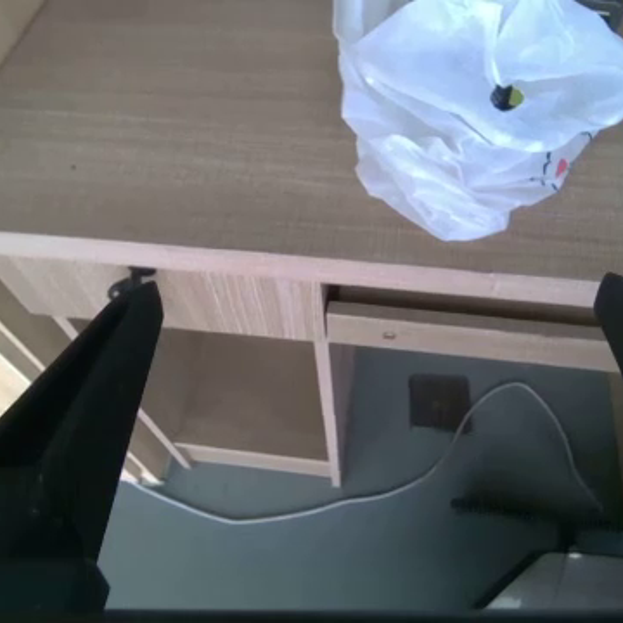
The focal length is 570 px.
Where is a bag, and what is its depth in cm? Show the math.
Pixel: (480, 104)
Endpoints: (346, 121), (618, 121)
Span in pixels = 618 − 346 = 272 px
Physical span ≈ 16.6 cm
Depth = focal length × physical span / span in pixels = 570 × 16.6 / 272 = 34.8 cm
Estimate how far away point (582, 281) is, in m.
0.36
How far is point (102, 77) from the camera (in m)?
0.48
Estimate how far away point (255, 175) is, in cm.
41.6
